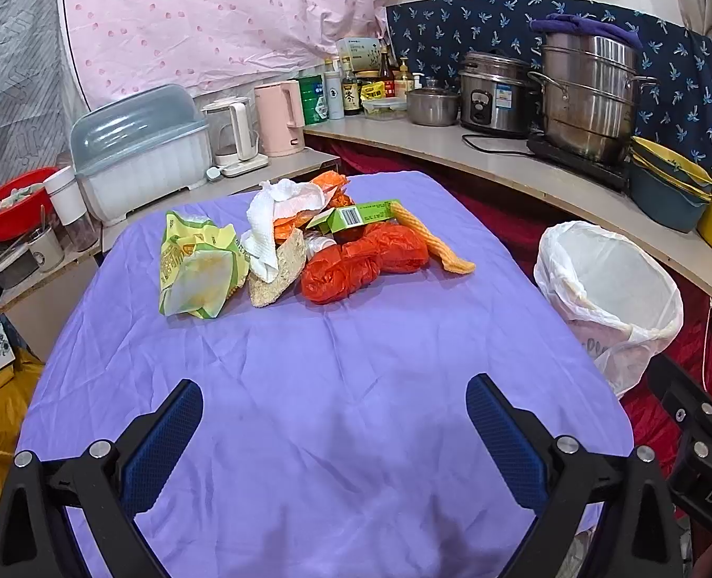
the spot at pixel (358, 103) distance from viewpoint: 1.12 m
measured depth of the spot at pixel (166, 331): 0.34 m
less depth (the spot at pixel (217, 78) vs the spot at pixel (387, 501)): The spot at pixel (387, 501)
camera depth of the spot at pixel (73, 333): 0.33 m
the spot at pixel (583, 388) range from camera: 0.26 m
